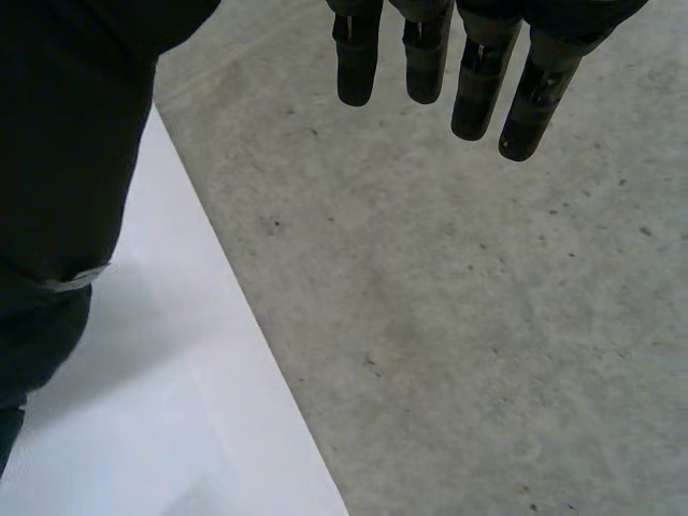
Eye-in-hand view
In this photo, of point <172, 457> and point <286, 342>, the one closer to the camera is point <172, 457>.
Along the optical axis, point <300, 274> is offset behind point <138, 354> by 209 millimeters.
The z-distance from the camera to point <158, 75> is 534 millimeters.
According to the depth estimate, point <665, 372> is 455 millimeters from the camera.
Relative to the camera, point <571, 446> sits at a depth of 477 millimeters.
